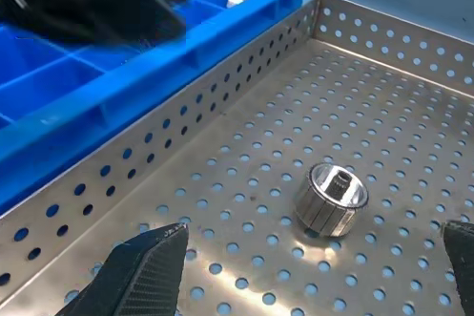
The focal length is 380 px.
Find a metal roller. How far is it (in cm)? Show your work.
Pixel: (331, 196)
Opposite edges: (310, 229), (348, 171)
Span in pixels = √((348 − 310)² + (229 − 171)²) = 69 px
Physical span ≈ 4.1 cm
Distance = focal length × physical span ÷ span in pixels = 380 × 4.1 ÷ 69 = 22.6 cm
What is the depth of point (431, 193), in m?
0.26
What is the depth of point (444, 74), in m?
0.34
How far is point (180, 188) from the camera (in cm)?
23.4
